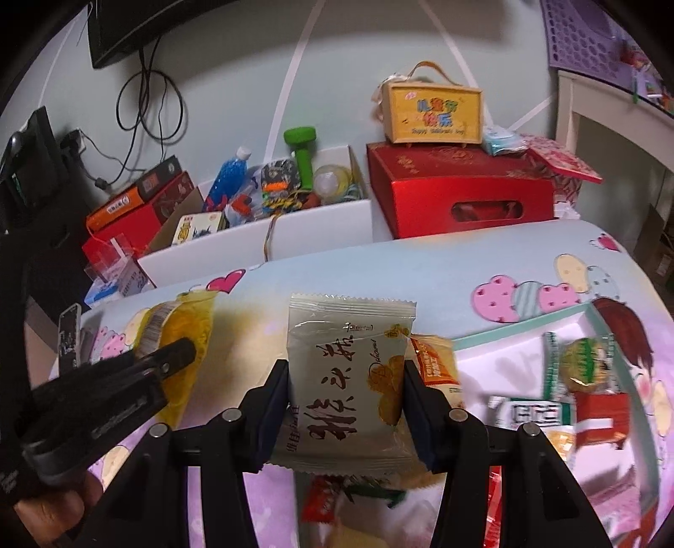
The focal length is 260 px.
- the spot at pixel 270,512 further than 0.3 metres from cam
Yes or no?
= No
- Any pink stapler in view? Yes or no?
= No
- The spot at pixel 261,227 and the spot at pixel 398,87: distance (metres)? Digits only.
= 0.37
